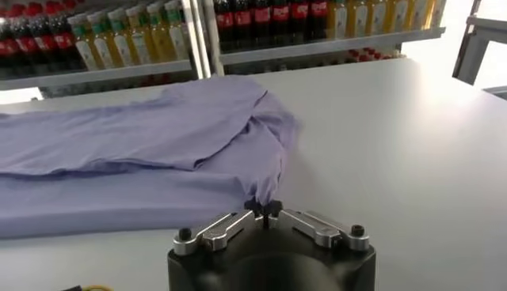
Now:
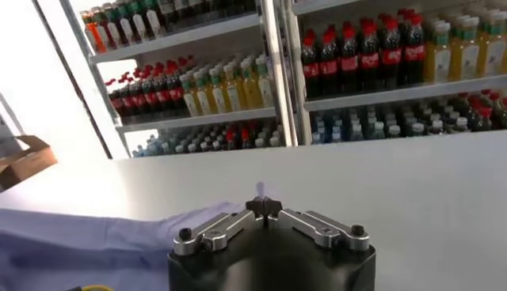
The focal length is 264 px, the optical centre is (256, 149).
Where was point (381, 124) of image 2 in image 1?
hidden
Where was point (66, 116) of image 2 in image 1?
out of view
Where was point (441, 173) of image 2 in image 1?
[348, 88]
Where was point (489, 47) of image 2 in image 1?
[374, 9]
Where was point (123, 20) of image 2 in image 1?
out of view
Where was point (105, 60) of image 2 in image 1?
out of view
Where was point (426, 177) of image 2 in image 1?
[337, 91]
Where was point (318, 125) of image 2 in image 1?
hidden
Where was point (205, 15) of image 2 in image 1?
out of view
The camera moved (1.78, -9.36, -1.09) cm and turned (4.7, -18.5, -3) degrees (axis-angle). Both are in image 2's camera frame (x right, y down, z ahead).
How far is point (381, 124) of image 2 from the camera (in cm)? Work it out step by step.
Same point in image 1: hidden, so can't triangulate
Estimated depth ~ 100.1 cm
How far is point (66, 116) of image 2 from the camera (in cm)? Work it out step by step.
Same point in image 1: out of view, so can't triangulate
Estimated depth ~ 231.5 cm
